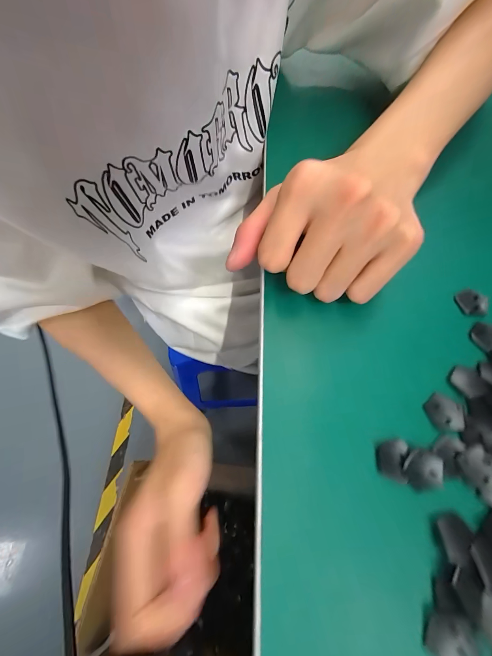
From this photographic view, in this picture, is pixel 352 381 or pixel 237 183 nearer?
pixel 352 381

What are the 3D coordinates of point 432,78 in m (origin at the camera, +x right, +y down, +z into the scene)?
(0.130, -0.174, 0.186)

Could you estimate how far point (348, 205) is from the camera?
12.0 centimetres

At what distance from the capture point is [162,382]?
24.9 cm

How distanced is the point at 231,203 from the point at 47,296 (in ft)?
0.684

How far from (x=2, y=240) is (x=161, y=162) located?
0.128 meters

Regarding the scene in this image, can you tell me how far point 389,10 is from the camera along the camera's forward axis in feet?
0.704

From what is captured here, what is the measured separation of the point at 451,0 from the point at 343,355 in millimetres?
258

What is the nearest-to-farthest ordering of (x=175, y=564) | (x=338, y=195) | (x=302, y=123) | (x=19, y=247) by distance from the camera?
(x=338, y=195) < (x=175, y=564) < (x=19, y=247) < (x=302, y=123)

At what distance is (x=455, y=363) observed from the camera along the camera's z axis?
153 millimetres

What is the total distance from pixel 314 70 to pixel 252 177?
0.137m

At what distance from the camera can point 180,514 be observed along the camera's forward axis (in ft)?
0.524

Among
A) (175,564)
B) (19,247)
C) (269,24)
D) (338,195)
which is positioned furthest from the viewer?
(19,247)

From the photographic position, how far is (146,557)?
0.150 metres

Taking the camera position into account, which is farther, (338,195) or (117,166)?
(117,166)

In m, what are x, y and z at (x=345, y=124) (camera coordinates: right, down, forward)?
(0.103, -0.210, 0.277)

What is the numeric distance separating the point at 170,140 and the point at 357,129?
195 millimetres

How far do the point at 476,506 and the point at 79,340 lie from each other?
30.5 cm

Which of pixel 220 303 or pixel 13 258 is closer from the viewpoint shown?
pixel 13 258

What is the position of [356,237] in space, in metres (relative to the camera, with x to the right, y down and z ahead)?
(0.054, -0.044, 0.131)

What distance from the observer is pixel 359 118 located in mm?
267

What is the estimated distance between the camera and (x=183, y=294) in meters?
0.320

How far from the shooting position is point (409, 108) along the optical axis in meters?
0.184
